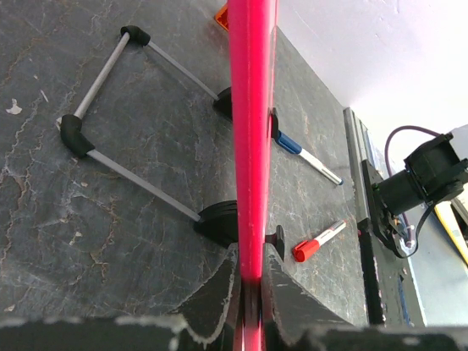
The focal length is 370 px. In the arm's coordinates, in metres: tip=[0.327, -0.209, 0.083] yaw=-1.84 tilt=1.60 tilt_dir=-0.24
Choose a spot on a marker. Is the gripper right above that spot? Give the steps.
Marker: pixel (305, 249)
Going straight down, the gripper lands at: (146, 315)
Offset right in the image: about 0.139 m
Offset up in the image: about 0.108 m
Image right, in the arm's axes = (cos(yaw), sin(yaw)) = (cos(-1.84), sin(-1.84)) = (-0.266, -0.964)
Image up, in the arm's axes = (-sin(yaw), cos(yaw)) = (0.964, -0.266)
Move = offset right * image right + offset up * image up = 0.139 * (-0.266, -0.964) + 0.108 * (0.964, -0.266) = (0.067, -0.163) m
Target = tip + move = (0.327, -0.209) + (0.067, -0.163) = (0.394, -0.372) m
Distance to move = sqrt(0.067^2 + (-0.163)^2) = 0.176 m
Lined up (within 0.02 m)? 0.176 >= 0.02, so no
